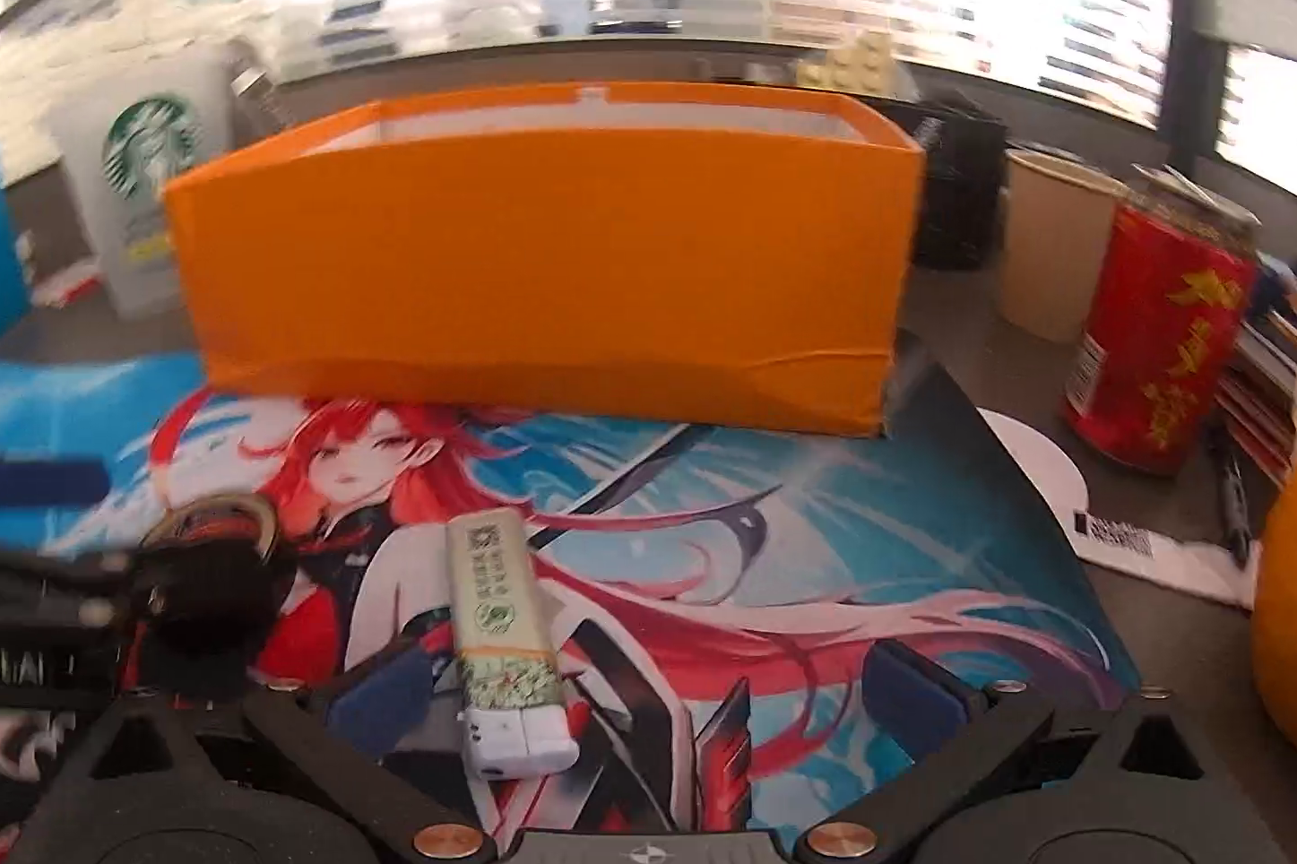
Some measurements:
Which vertical direction in the frame gets the red can near (1178, 273) over to the white lighter near (515, 719)? Answer: down
Is the white lighter near (515, 719) narrow enough to fit between gripper fingers that open to 50 mm? Reply YES or NO. Answer: YES
Taking the white lighter near (515, 719) as the fixed target, in which direction, right or left, must the red can near (1178, 273) travel within the frame? Answer: left
